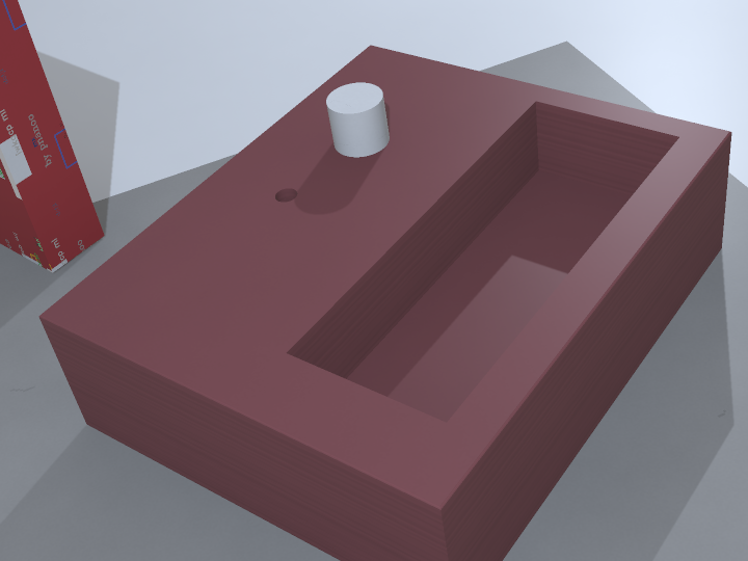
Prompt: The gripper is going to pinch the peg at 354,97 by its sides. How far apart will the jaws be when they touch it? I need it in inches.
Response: approx. 0.7 inches

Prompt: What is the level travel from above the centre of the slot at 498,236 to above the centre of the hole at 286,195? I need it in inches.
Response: approx. 2.7 inches

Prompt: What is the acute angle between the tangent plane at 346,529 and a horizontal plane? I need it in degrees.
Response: approx. 90°

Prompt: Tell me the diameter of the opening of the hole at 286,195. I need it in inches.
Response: approx. 0.3 inches

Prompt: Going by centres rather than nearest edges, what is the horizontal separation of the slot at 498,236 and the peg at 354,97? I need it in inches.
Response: approx. 2.6 inches

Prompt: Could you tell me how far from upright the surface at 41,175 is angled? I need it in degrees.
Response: approx. 0°

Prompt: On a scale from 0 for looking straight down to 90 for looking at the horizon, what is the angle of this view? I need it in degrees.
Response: approx. 50°

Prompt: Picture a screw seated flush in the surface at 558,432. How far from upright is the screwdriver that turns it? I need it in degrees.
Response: approx. 90°

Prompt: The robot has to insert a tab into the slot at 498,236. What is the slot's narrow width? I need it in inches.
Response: approx. 1.9 inches

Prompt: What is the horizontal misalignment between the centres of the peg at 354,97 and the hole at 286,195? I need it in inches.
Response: approx. 1.3 inches

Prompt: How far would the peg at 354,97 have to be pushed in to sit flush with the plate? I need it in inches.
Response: approx. 0.6 inches

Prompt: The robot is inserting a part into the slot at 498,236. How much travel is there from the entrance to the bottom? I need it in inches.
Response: approx. 1.1 inches

